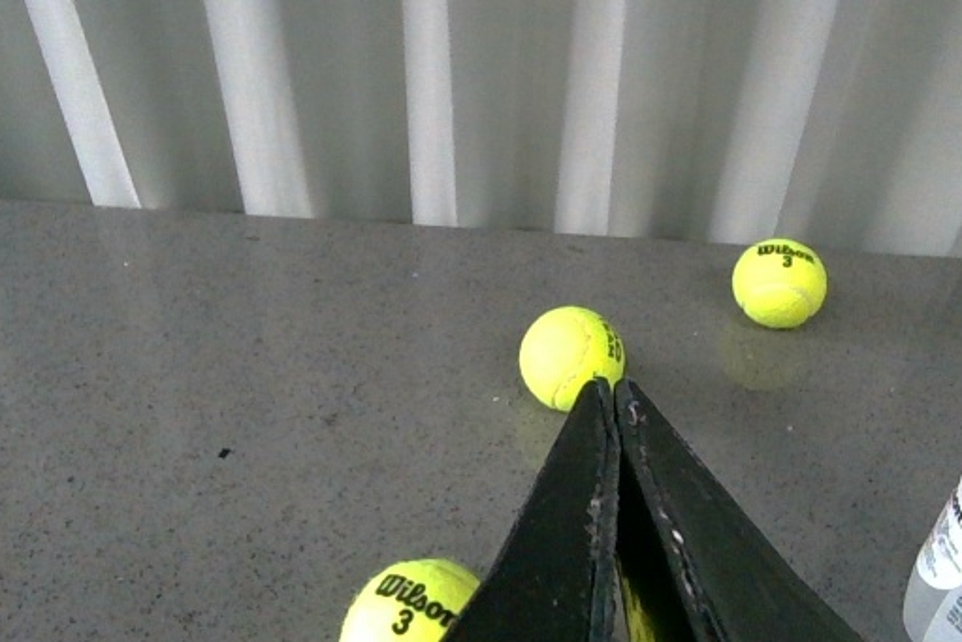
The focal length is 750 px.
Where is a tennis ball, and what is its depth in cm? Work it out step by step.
Pixel: (571, 356)
Edges: (522, 381), (614, 329)
Span in the image = sqrt((614 - 522)**2 + (381 - 329)**2) = 106 px
Physical span ~ 6.6 cm
Depth = focal length * physical span / span in the image = 750 * 6.6 / 106 = 46.7 cm
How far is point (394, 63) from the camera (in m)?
0.628
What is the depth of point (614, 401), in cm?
9.3
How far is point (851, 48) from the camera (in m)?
0.598
